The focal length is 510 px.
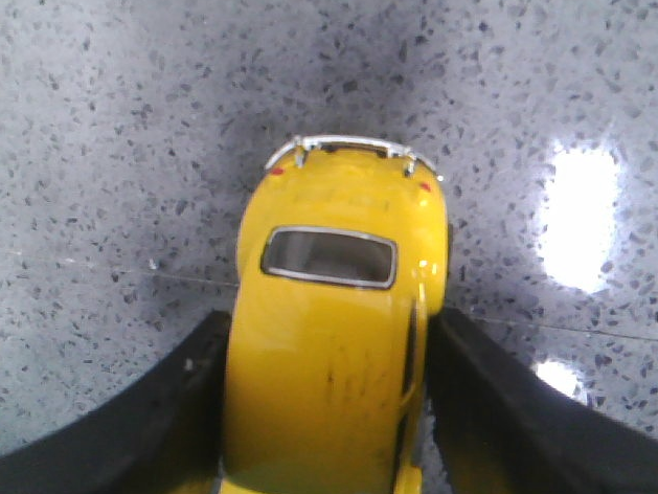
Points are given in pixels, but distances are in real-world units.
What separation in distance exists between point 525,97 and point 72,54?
0.115 meters

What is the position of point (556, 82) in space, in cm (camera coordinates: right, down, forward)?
(5.0, -3.6, 11.3)

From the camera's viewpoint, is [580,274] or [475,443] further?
[580,274]

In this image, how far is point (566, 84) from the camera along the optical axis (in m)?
0.113

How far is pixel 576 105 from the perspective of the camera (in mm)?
113

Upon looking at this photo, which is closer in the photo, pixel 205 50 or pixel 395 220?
pixel 395 220

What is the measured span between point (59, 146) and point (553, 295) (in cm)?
13.3

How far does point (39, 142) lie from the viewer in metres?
0.142

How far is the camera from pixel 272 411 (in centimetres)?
8.9

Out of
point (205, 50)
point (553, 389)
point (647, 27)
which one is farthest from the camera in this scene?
point (205, 50)

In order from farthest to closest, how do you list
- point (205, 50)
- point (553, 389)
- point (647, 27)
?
point (205, 50) > point (647, 27) > point (553, 389)

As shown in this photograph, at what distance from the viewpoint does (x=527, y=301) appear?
0.402 feet

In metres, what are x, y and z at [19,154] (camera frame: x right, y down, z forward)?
(-0.086, -0.026, 0.144)

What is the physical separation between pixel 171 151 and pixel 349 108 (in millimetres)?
48

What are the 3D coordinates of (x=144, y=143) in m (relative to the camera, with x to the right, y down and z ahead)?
(-0.048, -0.027, 0.136)

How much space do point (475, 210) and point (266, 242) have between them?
0.173ft

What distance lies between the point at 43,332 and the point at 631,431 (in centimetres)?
14.7

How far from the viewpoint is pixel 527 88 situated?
0.115m

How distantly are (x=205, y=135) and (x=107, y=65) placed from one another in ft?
0.106

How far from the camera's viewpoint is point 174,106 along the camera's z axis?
0.132 m

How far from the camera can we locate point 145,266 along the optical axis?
14.1 cm

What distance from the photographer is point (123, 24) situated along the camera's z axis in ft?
0.432

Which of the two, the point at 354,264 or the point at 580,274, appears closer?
the point at 354,264
